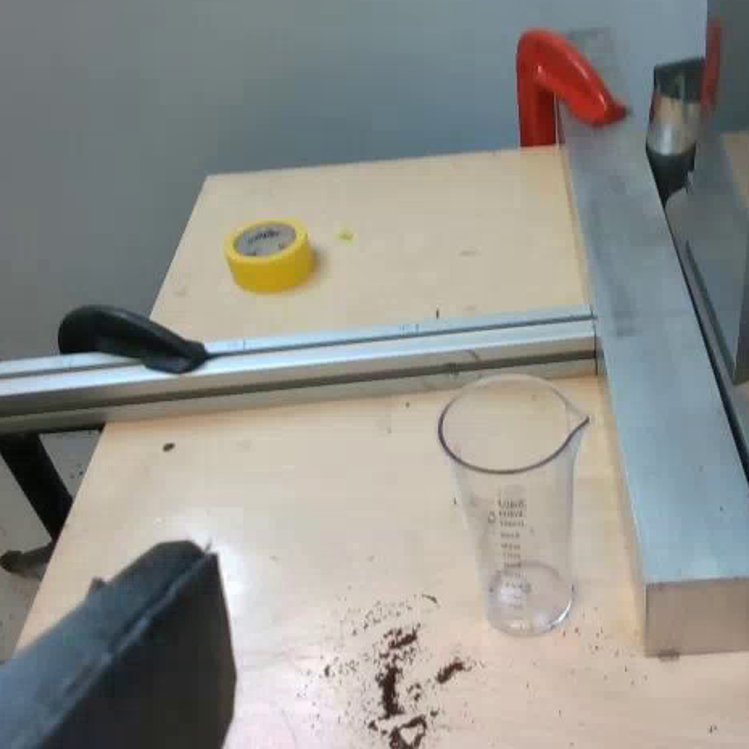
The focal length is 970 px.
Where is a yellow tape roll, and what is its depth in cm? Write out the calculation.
Location: (269, 256)
Edge pixels: (229, 265), (308, 247)
Size in the image = sqrt((308 - 229)^2 + (265 - 247)^2) = 81 px
Physical size: about 5.2 cm
Distance from the camera = focal length * physical size / size in the image = 970 * 5.2 / 81 = 62.3 cm
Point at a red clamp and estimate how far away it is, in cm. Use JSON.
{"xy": [551, 65], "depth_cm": 69.4}
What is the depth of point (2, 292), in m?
1.012
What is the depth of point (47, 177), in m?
0.932
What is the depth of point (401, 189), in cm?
72.3
